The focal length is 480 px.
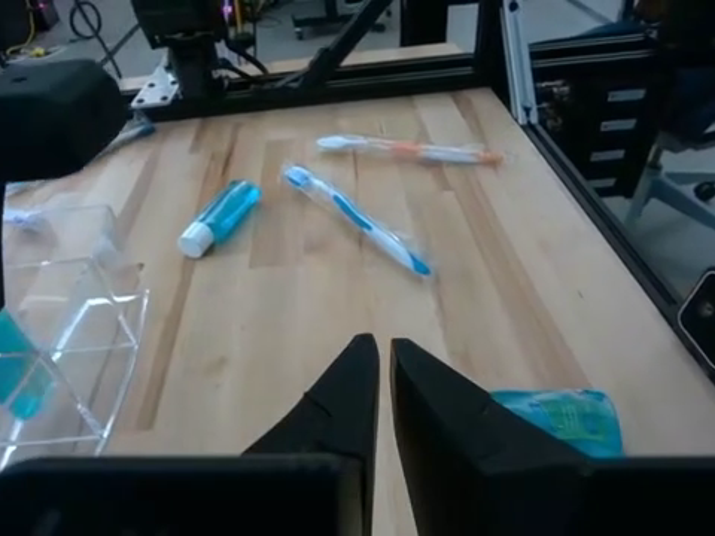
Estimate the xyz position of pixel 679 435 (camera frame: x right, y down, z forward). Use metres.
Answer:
(0.167, 0.087, 0.253)

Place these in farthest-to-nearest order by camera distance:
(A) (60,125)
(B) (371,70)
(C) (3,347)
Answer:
1. (B) (371,70)
2. (C) (3,347)
3. (A) (60,125)

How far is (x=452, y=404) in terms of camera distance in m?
0.073

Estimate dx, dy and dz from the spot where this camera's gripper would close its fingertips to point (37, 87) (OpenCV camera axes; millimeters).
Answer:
(-113, -81, 48)

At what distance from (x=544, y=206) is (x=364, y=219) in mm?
155

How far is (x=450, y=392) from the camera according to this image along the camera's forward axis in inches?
3.06

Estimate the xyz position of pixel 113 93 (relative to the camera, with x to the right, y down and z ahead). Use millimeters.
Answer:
(-98, -71, 190)

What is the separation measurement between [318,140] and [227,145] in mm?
103

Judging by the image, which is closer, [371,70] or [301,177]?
[301,177]

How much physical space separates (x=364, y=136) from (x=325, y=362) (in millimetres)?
300

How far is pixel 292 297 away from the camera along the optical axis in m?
0.348

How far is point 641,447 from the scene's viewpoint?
250 millimetres

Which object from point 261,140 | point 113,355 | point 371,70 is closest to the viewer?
point 113,355

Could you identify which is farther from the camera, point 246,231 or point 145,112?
point 145,112

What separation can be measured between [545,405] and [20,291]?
1.272ft

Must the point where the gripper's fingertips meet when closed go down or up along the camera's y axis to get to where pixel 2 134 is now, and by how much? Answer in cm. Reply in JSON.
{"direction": "up", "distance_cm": 6.4}

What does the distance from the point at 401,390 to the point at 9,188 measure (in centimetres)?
55.4

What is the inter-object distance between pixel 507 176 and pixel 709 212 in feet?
5.615

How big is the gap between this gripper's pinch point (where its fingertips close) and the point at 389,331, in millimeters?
211

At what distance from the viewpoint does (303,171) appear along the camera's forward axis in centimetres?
44.3

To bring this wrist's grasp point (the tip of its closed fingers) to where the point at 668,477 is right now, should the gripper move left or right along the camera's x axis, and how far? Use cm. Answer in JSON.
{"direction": "right", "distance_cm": 1.7}

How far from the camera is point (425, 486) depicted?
7.8 centimetres

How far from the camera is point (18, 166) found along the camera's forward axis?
15.7 centimetres

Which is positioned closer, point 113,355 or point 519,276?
point 113,355

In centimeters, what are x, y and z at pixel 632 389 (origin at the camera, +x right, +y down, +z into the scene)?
(15.5, 6.9, 27.6)

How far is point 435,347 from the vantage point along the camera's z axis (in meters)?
0.306

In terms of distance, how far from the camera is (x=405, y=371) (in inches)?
3.46
